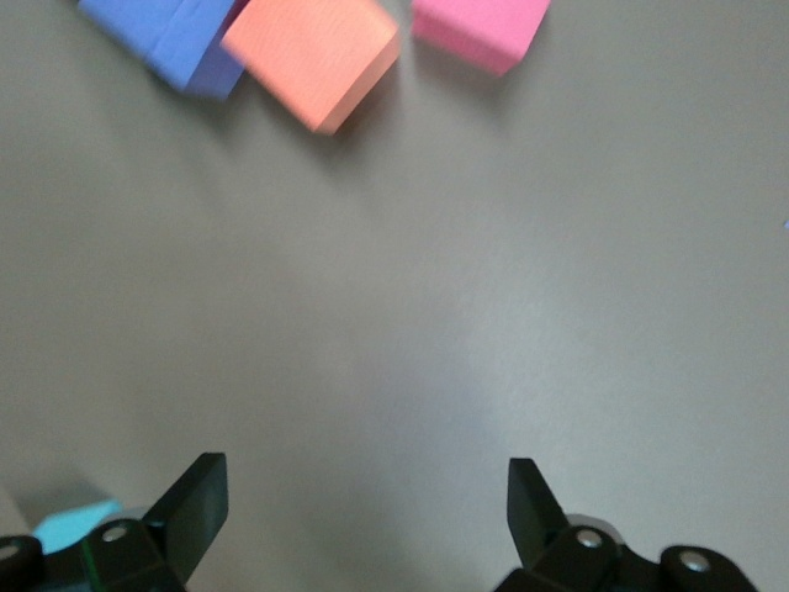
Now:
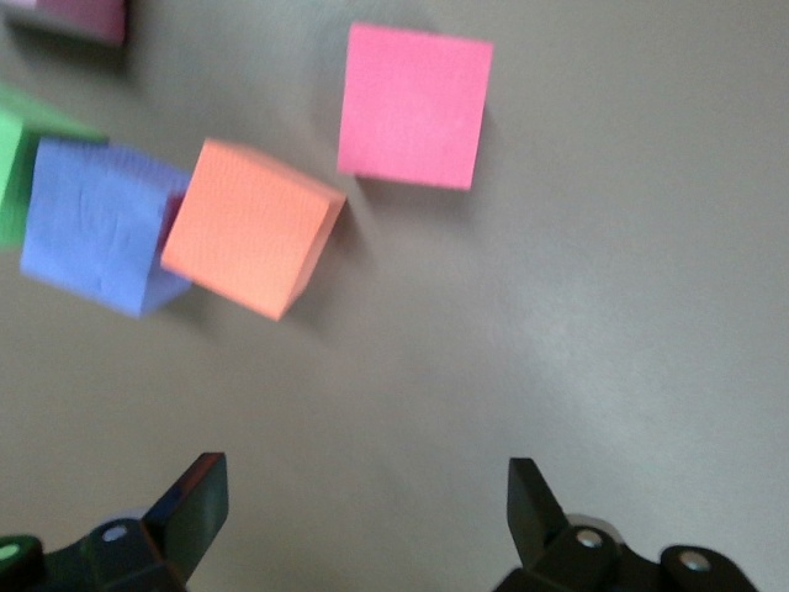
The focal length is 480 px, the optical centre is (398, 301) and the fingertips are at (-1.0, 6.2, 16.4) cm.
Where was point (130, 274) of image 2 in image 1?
[189, 40]
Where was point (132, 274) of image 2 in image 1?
[192, 41]
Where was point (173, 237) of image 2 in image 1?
[241, 18]
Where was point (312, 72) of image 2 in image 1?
out of view
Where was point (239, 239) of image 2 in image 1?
[304, 38]
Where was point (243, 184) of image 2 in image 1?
out of view
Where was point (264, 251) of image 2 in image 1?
[325, 56]
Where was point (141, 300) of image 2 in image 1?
[191, 72]
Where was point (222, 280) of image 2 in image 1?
[276, 73]
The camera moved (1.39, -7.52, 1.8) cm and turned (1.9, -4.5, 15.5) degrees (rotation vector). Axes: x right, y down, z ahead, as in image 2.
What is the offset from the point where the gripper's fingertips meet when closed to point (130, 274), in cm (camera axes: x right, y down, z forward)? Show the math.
Match in image 1: (189, 40)
Lens distortion: small
With the camera's turn undone = (189, 40) rotated by (-1.9, 4.5, -15.5) degrees = (179, 125)
Shift in y = 125 - 274 = -149 px
Pixels from centre = 125 - 301 = -176 px
Depth = (focal length × move down - pixels from centre × move ahead) / shift = (480 × (-7.52) - (-176) × 1.8) / (-149) = (-3609.6 - (-316.8)) / (-149) = -3292.8 / (-149) = 22.1 cm
Right of the camera ≈ -12.5 cm
Down from the camera ≈ -1.3 cm
From the fingertips = (right, down, depth) - fingertips = (-12.5, -1.3, 22.1) - (-1.0, 6.2, 16.4) = (-11.5, -7.5, 5.7) cm
Between the fingers? no
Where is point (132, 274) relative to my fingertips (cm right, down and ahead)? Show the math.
Match in image 1: (192, 41)
Lens distortion: small
With the camera's turn undone = (192, 41) rotated by (-1.9, 4.5, -15.5) degrees = (181, 125)
Shift in y = 125 - 274 = -149 px
Pixels from centre = 125 - 301 = -176 px
Depth = (focal length × move down - pixels from centre × move ahead) / shift = (480 × (-7.52) - (-176) × 1.8) / (-149) = (-3609.6 - (-316.8)) / (-149) = -3292.8 / (-149) = 22.1 cm
Right of the camera ≈ -12.4 cm
Down from the camera ≈ -1.3 cm
From the fingertips = (right, down, depth) - fingertips = (-12.4, -1.3, 22.1) - (-1.0, 6.2, 16.4) = (-11.4, -7.5, 5.7) cm
Between the fingers? no
